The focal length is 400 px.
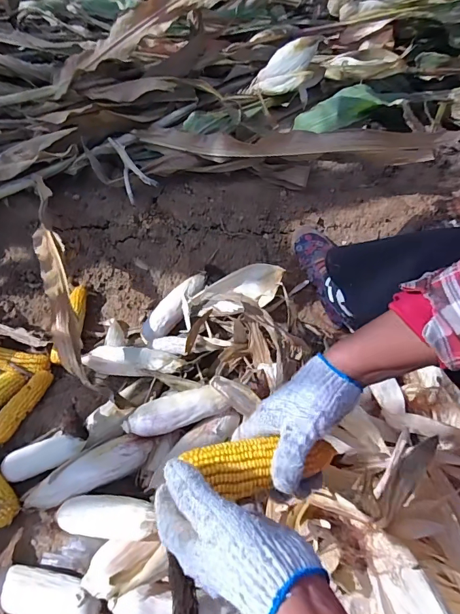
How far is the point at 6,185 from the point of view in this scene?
35.04 inches

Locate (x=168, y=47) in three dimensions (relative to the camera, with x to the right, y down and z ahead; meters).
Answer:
(-0.167, -0.706, 1.005)

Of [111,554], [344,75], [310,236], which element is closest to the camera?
[111,554]

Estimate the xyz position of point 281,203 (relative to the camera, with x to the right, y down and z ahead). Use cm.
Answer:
(11.9, -25.1, 95.4)

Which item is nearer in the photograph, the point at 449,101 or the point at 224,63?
the point at 224,63

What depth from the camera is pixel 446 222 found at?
90.5 centimetres

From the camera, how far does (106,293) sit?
0.94 meters

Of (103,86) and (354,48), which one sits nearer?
(103,86)

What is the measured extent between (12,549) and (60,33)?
1.21 metres

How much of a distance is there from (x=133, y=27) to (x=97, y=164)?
328 millimetres

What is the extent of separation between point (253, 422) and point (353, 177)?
0.77 meters

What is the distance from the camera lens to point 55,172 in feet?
3.02

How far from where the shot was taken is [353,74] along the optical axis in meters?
1.01

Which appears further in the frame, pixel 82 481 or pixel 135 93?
pixel 135 93

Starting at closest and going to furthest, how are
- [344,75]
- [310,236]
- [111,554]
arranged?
1. [111,554]
2. [310,236]
3. [344,75]

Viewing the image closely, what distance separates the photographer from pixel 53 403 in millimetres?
782

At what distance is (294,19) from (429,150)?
1.986 ft

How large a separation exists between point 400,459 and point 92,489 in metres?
0.50

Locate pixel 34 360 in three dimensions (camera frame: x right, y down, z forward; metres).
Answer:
(-0.409, 0.109, 0.816)

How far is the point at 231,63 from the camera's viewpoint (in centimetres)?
99.2

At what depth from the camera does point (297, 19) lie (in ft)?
3.64

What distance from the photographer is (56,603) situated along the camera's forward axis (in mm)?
616

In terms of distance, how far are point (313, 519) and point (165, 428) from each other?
258mm
